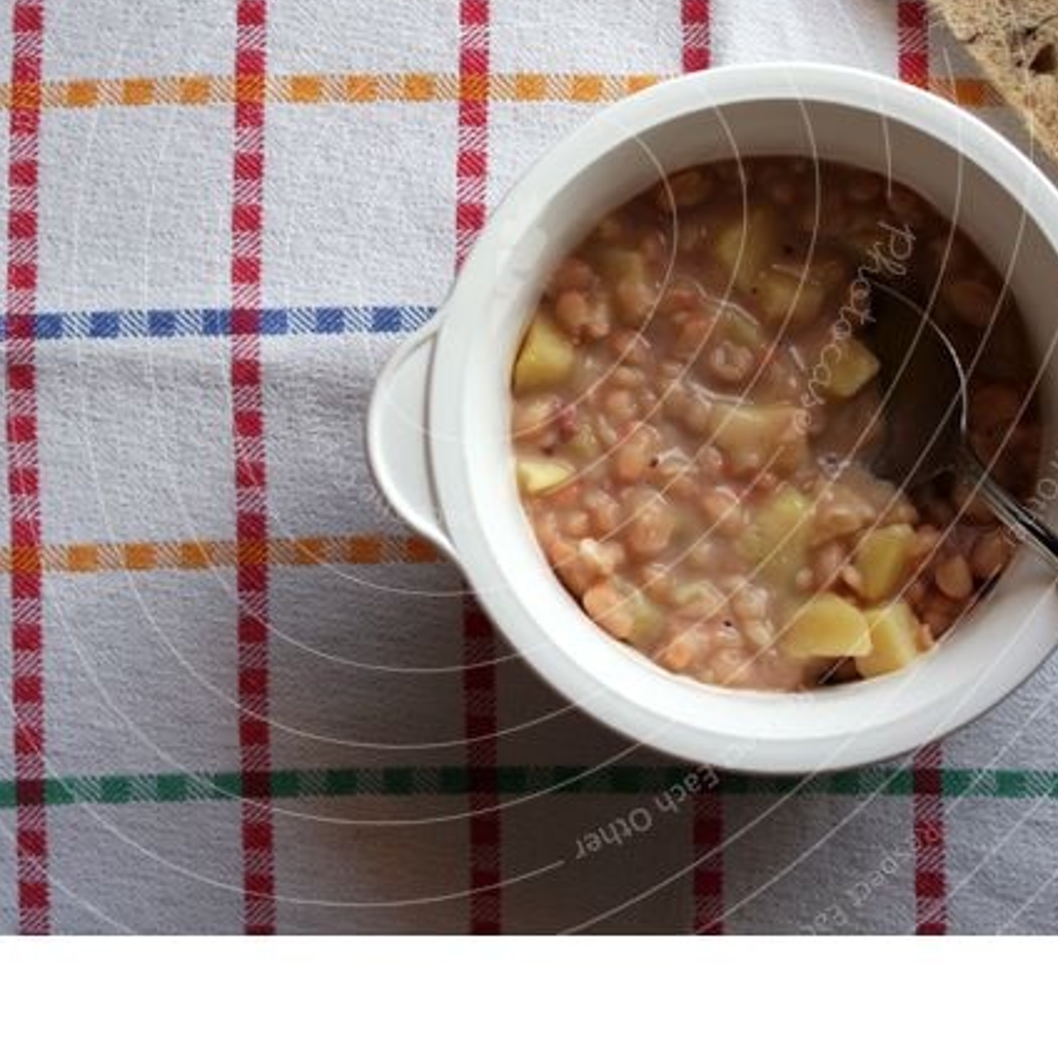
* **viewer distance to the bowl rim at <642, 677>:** 64.7 centimeters
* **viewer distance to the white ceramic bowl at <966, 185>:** 64.7 centimeters
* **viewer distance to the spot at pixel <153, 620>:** 71.5 centimeters
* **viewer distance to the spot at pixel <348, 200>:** 71.7 centimeters
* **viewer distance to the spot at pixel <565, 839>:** 71.2 centimeters
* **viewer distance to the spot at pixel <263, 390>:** 71.4 centimeters
